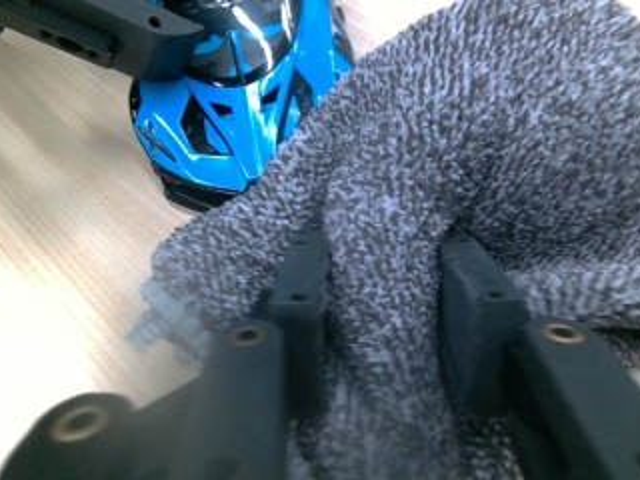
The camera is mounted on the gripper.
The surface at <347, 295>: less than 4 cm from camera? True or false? False
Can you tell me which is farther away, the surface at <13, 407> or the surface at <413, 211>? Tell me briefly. The farther one is the surface at <13, 407>.
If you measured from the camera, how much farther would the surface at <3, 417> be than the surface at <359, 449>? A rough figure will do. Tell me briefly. About 5 cm further away.
